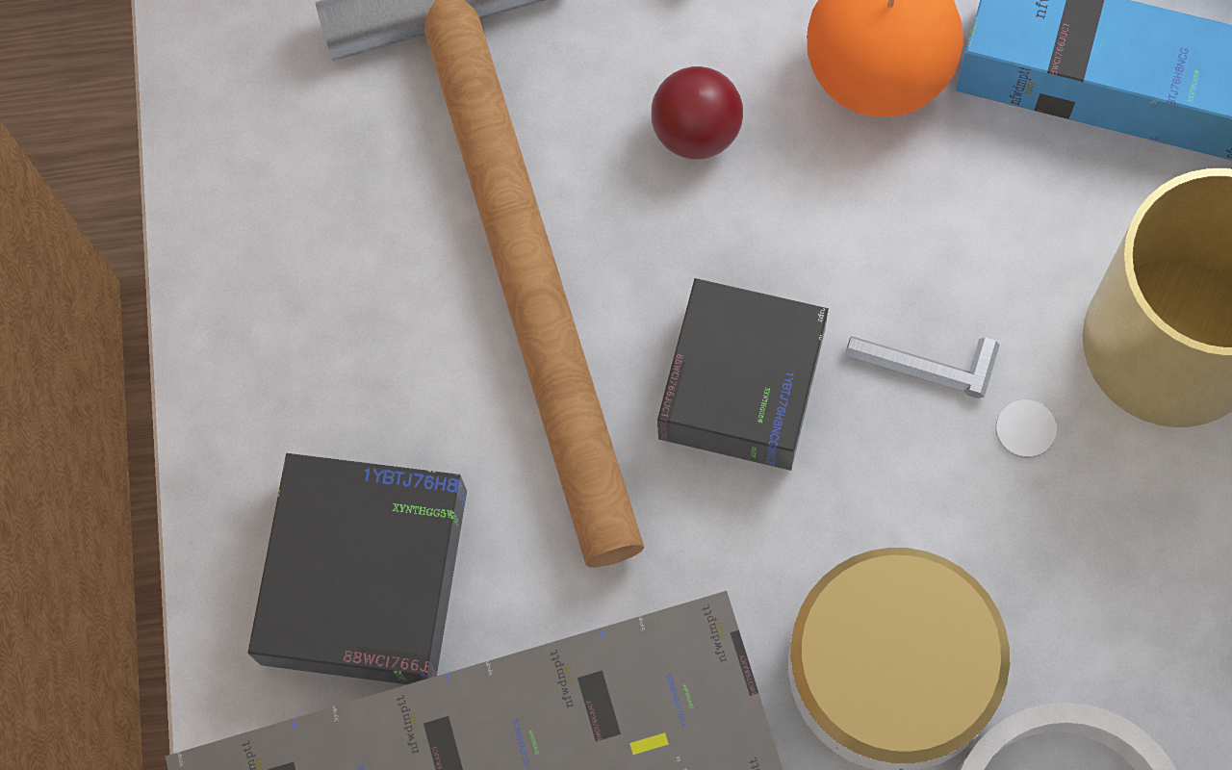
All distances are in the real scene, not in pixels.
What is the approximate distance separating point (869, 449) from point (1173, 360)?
134 millimetres

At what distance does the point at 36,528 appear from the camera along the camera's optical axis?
5.141ft

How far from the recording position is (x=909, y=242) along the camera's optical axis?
91.0 cm

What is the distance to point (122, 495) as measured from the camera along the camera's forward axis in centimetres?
184.6

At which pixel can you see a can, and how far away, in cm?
[898,659], 82.0 cm

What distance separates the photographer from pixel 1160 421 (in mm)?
875

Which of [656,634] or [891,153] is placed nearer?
[656,634]

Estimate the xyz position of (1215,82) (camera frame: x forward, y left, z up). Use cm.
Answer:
(88.5, -25.1, 12.7)

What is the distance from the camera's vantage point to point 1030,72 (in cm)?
89.4

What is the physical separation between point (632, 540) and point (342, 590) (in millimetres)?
118

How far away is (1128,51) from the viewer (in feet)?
2.924

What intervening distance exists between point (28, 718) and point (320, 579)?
72.6cm

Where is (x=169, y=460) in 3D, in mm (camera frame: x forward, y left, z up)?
(893, 188, -32)

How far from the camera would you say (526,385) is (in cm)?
89.7

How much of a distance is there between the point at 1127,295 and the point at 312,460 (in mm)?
330

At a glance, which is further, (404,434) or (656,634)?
(404,434)

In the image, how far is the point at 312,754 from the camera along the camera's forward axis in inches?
32.28
